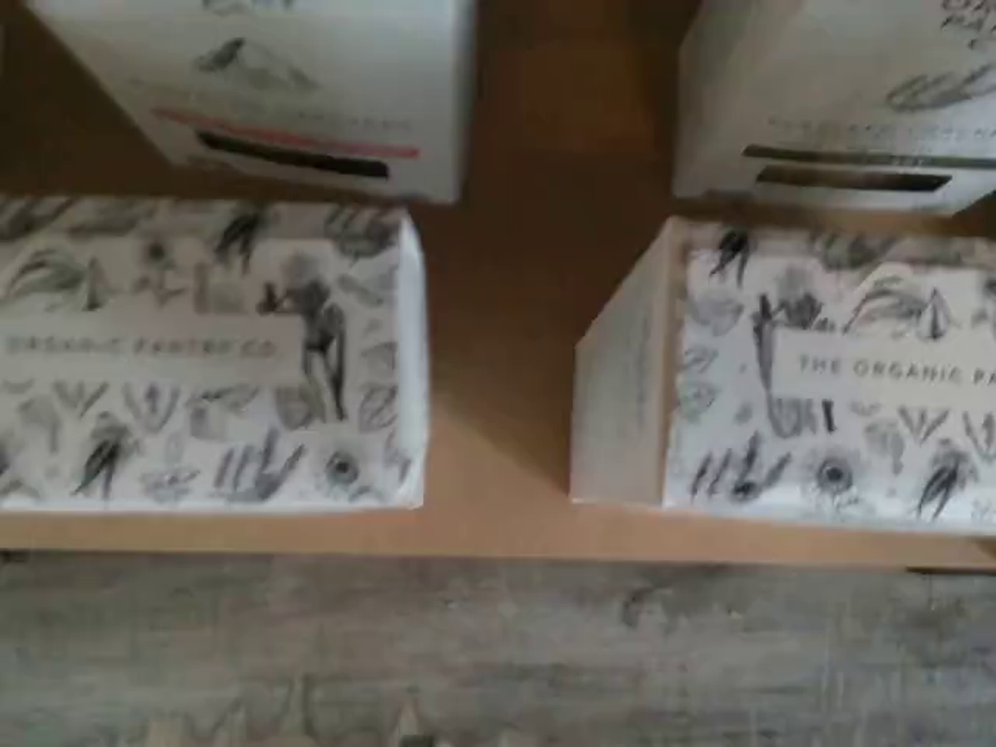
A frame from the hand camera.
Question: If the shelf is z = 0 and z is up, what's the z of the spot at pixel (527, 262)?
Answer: approx. 0.000 m

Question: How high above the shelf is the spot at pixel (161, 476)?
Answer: approx. 0.184 m

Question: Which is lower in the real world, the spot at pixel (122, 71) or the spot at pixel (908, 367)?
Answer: the spot at pixel (122, 71)

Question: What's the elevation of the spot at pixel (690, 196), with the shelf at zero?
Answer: approx. 0.000 m

